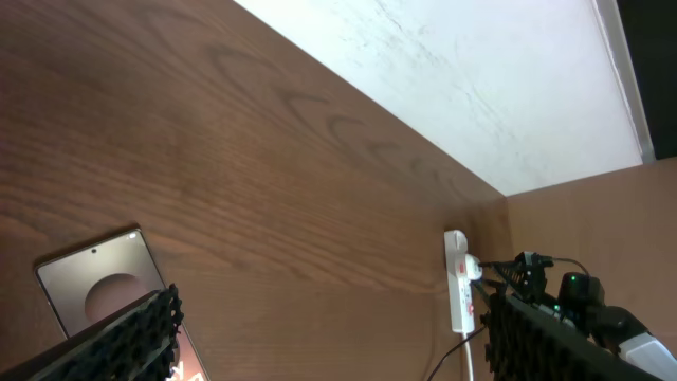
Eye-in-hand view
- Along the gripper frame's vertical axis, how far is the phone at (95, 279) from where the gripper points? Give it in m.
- The gripper should go 0.120 m down.
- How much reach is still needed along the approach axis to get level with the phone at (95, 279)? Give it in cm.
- Close to 15.1 cm.
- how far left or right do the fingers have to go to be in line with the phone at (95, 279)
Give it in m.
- My estimate is 0.205 m left.
